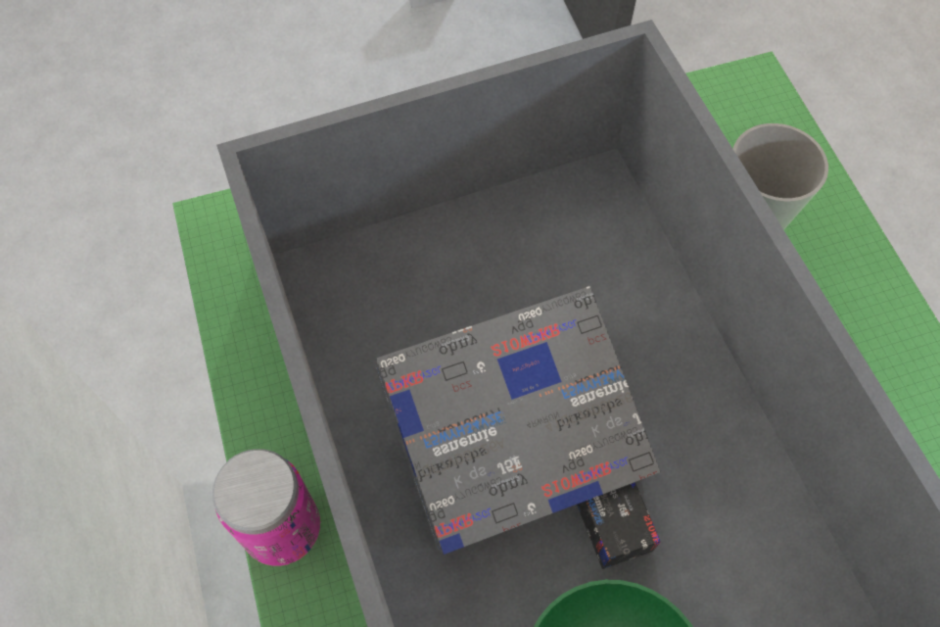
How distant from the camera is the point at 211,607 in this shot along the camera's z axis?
1545mm

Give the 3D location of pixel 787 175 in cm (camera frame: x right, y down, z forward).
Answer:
(30.7, -13.3, 88.7)

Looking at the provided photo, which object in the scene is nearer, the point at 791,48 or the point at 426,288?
the point at 426,288

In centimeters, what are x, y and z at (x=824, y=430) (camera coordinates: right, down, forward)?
(28.6, 9.4, 73.9)

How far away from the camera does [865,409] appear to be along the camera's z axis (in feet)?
2.206

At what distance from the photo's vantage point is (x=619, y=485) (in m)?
0.747

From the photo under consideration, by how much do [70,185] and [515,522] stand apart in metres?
1.549

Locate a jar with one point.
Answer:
(266,506)

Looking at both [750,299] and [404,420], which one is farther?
[750,299]

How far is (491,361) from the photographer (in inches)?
29.64

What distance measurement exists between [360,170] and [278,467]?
29.2 centimetres

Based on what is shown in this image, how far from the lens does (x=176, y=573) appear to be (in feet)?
4.662

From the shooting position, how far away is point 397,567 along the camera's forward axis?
76.9 centimetres

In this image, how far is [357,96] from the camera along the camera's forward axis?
2045 mm

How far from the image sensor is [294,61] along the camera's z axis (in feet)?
6.859

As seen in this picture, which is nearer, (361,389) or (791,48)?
(361,389)

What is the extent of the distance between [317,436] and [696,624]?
0.353 m

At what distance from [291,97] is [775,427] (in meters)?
1.510
